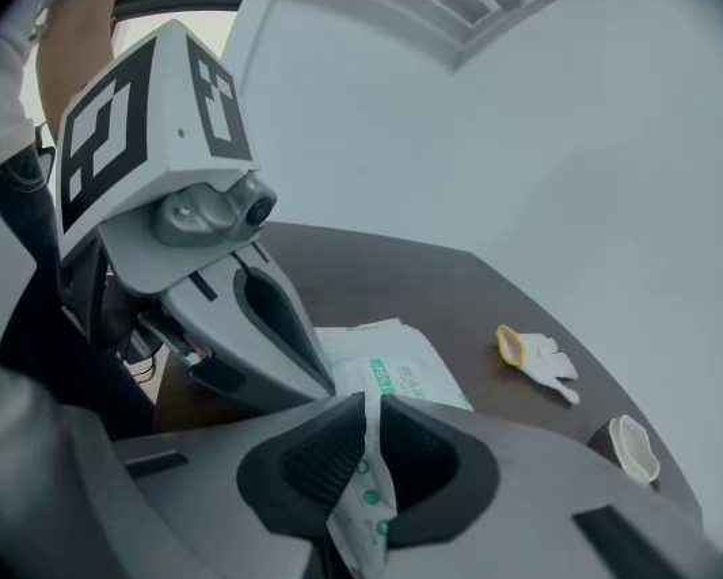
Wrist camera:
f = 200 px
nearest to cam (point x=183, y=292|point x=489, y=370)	point x=183, y=292
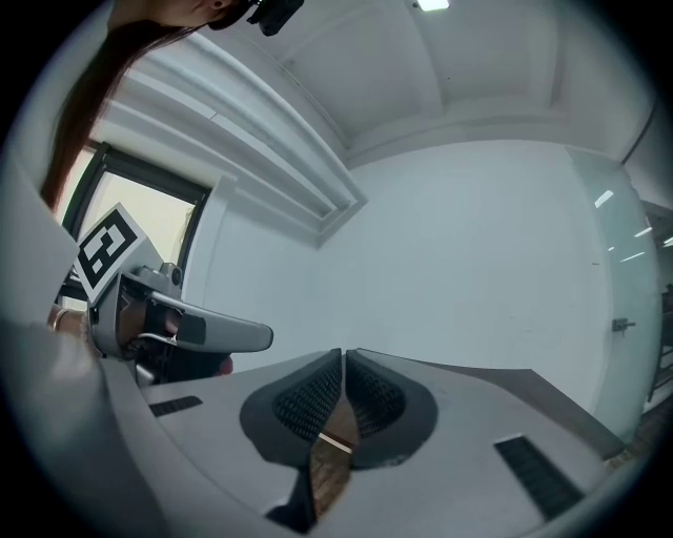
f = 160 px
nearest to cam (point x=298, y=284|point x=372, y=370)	point x=372, y=370
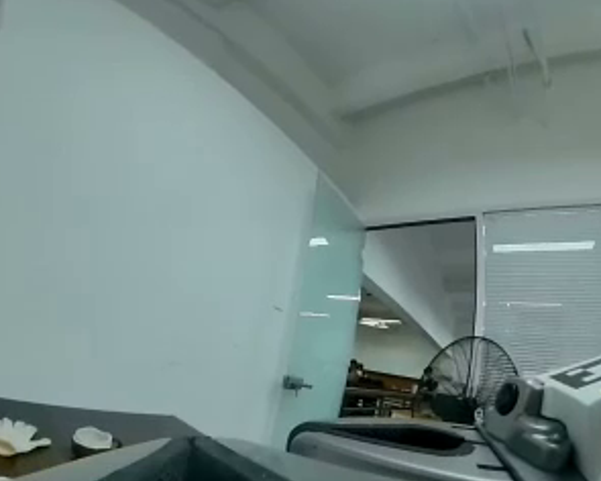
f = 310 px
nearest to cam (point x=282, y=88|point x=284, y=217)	point x=284, y=217
